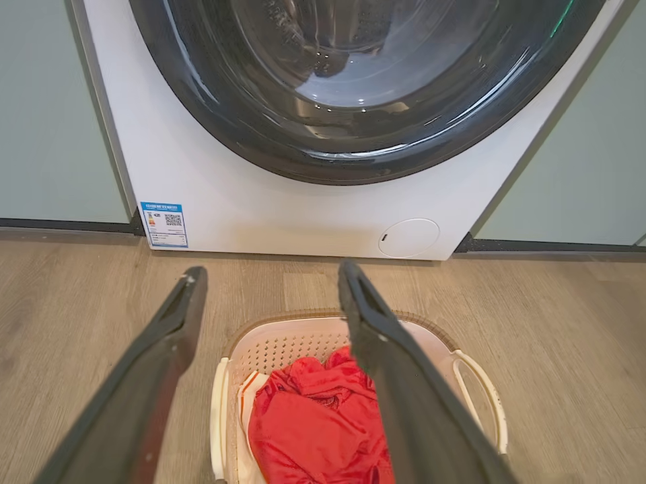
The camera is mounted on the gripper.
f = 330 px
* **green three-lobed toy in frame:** no
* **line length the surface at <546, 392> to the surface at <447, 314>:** 19 centimetres
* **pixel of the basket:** <284, 343>
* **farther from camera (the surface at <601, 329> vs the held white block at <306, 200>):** not in view
